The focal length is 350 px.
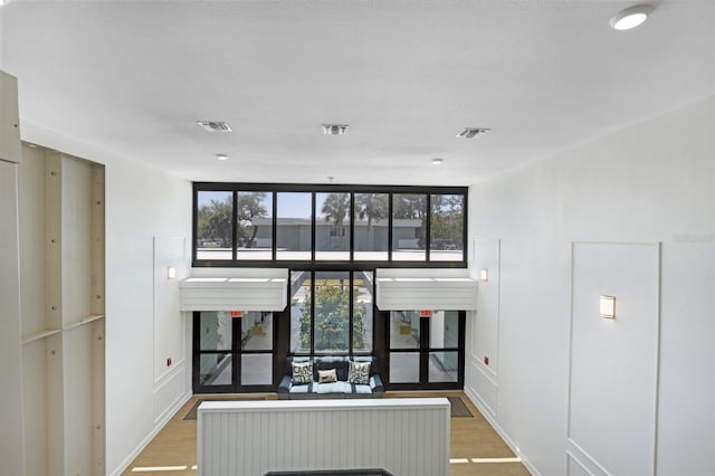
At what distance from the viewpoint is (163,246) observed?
513 centimetres

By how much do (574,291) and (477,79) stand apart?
249 cm

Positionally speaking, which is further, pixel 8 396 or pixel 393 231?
pixel 393 231

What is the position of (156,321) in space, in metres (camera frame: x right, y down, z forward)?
(-2.80, 1.16, 4.93)

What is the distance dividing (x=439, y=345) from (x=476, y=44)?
5.81m

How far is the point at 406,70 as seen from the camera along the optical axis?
5.99 ft

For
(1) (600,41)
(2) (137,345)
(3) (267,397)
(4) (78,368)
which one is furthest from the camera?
(3) (267,397)

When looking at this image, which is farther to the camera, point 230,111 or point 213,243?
point 213,243

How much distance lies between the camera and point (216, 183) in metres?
6.32

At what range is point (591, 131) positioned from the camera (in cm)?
290

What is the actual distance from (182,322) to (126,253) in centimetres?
213

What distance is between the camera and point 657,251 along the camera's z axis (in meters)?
2.50

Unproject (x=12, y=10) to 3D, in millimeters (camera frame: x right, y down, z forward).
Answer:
(-1345, -887, 1378)

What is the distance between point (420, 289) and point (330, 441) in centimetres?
337

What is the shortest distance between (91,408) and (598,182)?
213 inches

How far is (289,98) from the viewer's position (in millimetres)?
2221

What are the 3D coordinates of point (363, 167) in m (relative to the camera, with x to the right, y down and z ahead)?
(0.08, -0.92, 4.57)

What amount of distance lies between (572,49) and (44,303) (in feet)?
13.8

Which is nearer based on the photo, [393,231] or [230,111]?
[230,111]

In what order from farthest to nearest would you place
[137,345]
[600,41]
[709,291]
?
[137,345], [709,291], [600,41]

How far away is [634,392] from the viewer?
106 inches

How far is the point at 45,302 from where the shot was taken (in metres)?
3.08

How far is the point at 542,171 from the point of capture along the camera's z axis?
4027 mm
